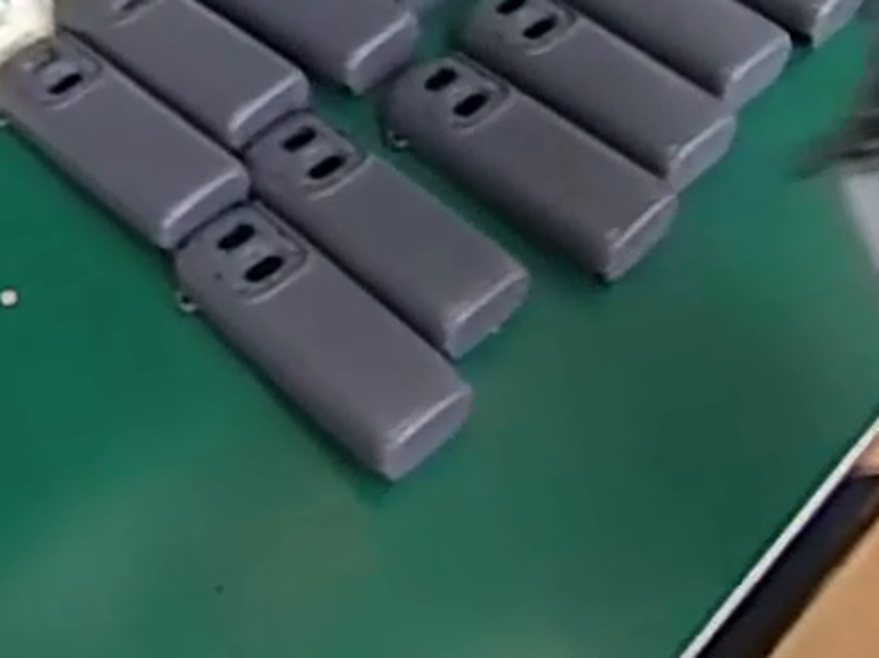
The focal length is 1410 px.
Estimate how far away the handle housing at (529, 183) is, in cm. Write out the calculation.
Edges: (398, 76), (654, 245)
Actual size ≈ 10.7 cm
Size in pixels = √((654 − 398)² + (245 − 76)²) = 307 px
Depth = focal length × actual size / size in pixels = 1410 × 10.7 / 307 = 49.1 cm
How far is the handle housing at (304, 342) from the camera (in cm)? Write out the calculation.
Edges: (201, 228), (443, 445)
Actual size ≈ 10.3 cm
Size in pixels = √((443 − 201)² + (445 − 228)²) = 325 px
Depth = focal length × actual size / size in pixels = 1410 × 10.3 / 325 = 44.7 cm
